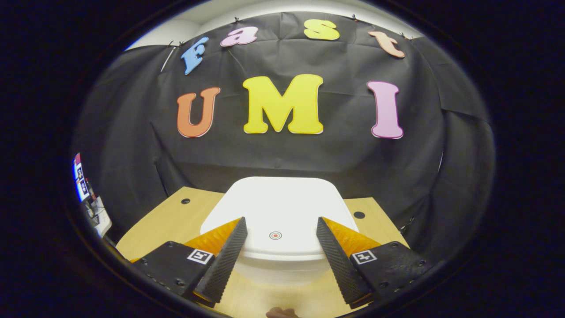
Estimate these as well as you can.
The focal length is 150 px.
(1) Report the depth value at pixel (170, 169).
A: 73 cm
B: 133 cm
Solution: A: 73 cm
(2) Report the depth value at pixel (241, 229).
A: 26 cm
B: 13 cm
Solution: B: 13 cm
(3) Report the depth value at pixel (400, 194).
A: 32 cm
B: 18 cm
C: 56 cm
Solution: C: 56 cm
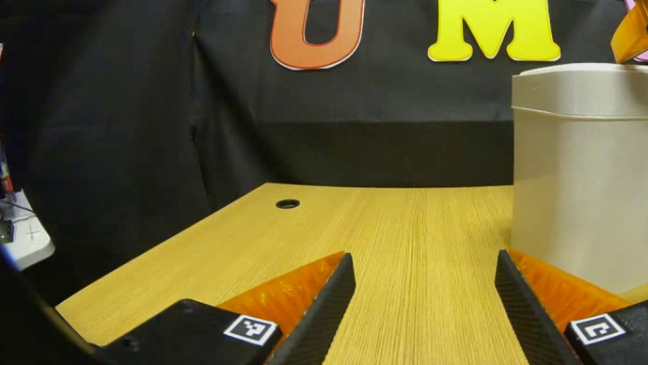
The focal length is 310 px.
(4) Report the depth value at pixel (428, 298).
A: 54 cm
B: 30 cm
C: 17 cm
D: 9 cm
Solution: B: 30 cm
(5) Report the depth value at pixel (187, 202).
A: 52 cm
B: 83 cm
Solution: B: 83 cm
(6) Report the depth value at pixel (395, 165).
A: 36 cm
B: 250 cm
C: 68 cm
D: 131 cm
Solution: C: 68 cm
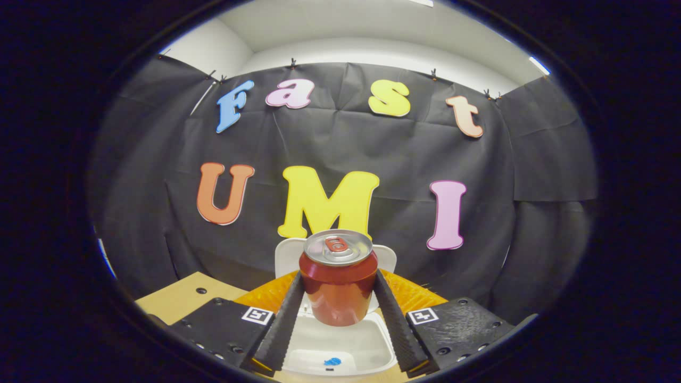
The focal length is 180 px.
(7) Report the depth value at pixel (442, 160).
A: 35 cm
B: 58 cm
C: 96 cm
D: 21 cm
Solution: B: 58 cm
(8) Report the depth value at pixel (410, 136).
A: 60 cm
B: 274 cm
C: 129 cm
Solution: A: 60 cm
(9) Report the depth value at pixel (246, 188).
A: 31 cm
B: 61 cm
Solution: B: 61 cm
